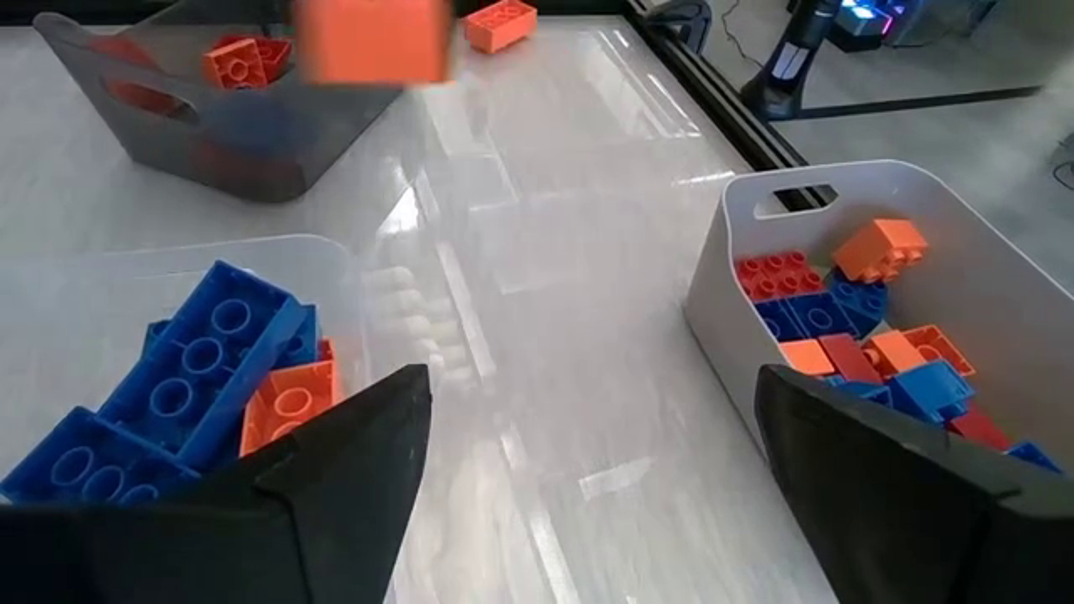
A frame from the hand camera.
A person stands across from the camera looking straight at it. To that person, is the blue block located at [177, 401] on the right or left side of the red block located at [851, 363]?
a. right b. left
a.
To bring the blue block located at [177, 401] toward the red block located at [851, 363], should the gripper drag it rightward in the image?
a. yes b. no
a.
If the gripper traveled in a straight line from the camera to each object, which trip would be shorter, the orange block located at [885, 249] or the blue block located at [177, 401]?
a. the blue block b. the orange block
a.
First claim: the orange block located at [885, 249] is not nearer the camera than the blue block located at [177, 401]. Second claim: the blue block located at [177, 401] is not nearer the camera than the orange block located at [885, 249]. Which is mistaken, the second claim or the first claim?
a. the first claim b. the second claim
b.
